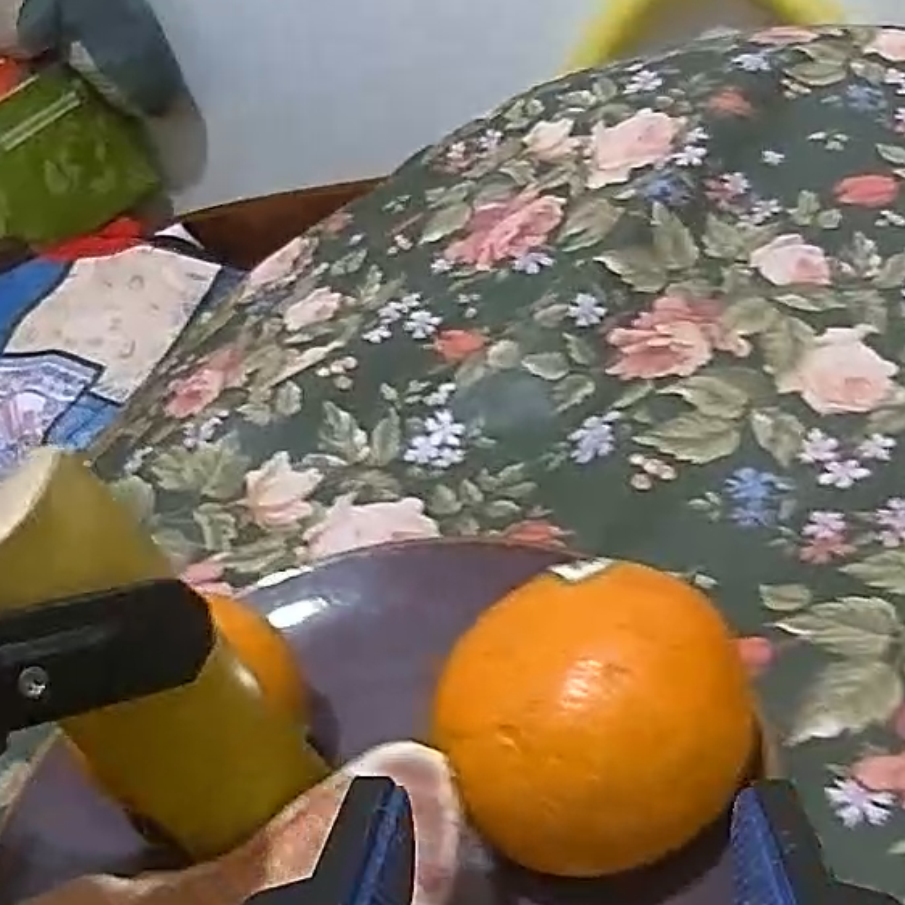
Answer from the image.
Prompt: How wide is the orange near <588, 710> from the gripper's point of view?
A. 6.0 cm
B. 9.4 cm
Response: A.

